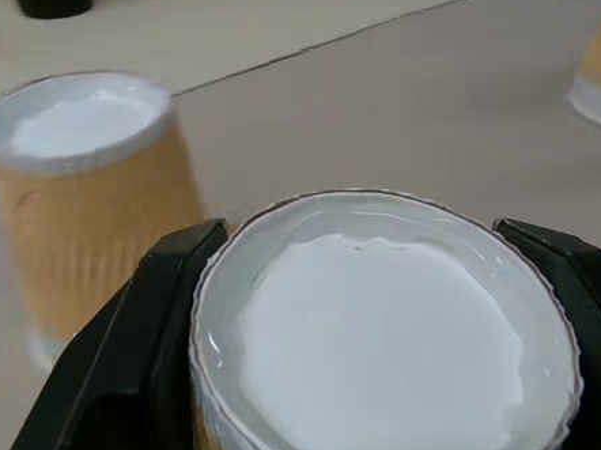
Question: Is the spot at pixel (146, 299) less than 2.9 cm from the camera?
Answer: no

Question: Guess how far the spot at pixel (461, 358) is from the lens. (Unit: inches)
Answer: It's about 2.6 in away.

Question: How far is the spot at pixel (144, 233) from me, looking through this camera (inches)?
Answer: I'd say 6.1 in.

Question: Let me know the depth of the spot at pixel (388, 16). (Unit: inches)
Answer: 17.2 in, roughly.

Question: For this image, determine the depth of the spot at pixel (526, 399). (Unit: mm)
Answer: About 63 mm.

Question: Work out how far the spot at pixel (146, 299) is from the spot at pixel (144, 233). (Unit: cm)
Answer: Looks like 8.8 cm.

